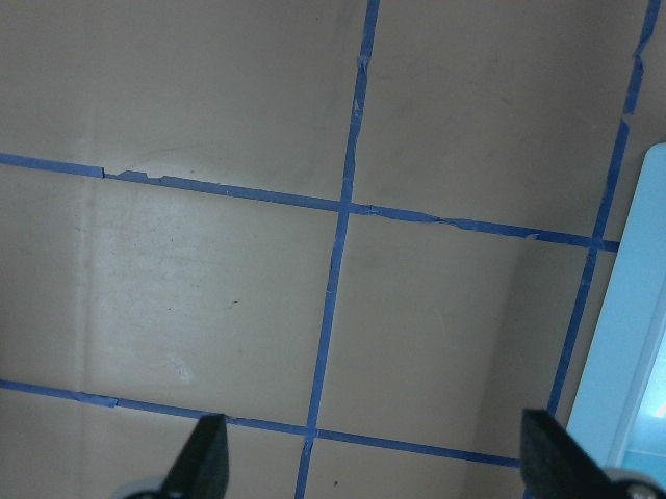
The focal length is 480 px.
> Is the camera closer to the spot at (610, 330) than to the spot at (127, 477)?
yes
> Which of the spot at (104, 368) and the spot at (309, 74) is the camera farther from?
the spot at (104, 368)
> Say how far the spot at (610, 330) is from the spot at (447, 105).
25.3 cm
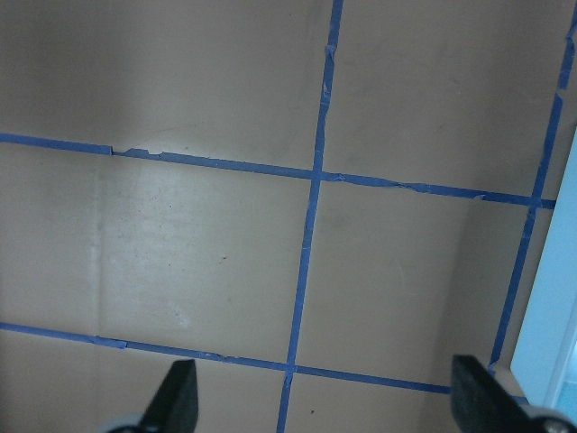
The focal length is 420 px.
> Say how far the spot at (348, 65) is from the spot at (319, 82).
3.4 cm
